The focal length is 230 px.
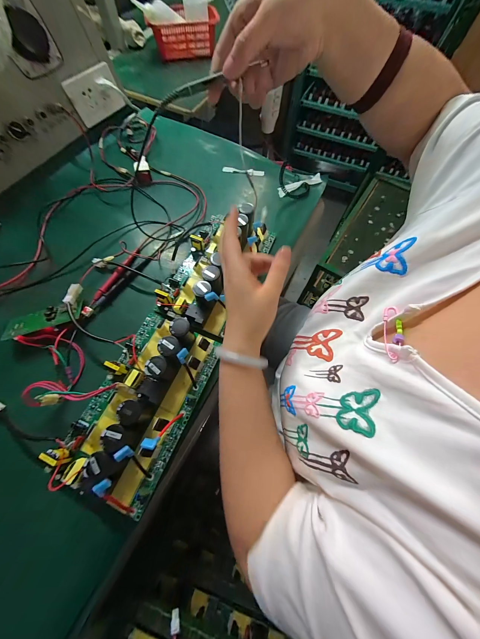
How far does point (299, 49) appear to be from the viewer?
237 millimetres

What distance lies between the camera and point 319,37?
235mm

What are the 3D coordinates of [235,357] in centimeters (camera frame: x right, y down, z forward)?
(-0.4, 3.9, 23.4)

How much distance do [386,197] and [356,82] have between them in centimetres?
70.5

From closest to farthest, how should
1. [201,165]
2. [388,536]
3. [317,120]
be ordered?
[388,536] → [201,165] → [317,120]

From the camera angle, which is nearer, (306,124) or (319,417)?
(319,417)

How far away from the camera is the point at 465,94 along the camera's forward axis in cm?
26.8

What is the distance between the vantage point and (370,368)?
19.3 cm

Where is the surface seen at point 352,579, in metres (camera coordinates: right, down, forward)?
(0.065, 0.150, 0.131)

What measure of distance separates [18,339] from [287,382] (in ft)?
1.316

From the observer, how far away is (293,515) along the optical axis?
202 millimetres

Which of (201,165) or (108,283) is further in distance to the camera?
(201,165)

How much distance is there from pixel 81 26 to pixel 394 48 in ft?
1.836

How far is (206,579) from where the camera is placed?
0.421m

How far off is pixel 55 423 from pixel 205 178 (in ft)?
1.778

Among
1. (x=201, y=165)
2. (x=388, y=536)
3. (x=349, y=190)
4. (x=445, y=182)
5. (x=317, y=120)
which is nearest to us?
(x=388, y=536)

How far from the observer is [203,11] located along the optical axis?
0.623 meters

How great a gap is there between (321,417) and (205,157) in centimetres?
59.7

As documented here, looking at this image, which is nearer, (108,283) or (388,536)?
(388,536)

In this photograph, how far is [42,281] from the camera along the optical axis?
39.9cm

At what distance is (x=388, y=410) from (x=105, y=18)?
1.196m

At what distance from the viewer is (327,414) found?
191mm

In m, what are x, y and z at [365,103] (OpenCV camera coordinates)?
(0.161, -0.275, 0.286)
